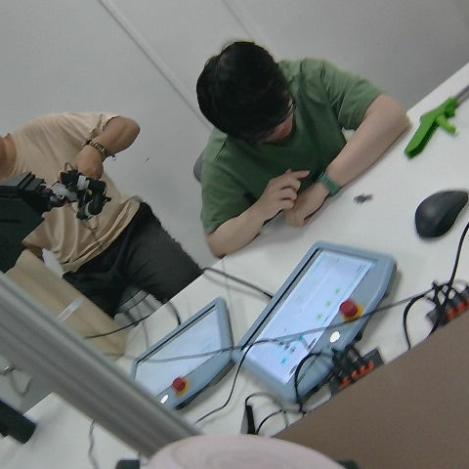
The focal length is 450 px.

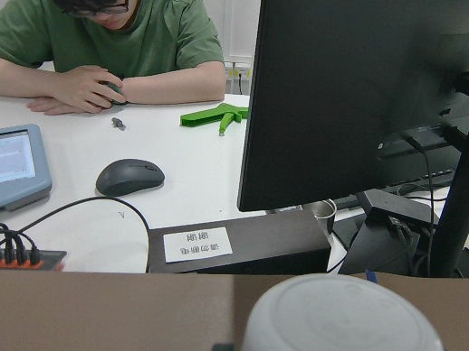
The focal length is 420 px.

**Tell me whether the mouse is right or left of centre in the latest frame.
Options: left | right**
left

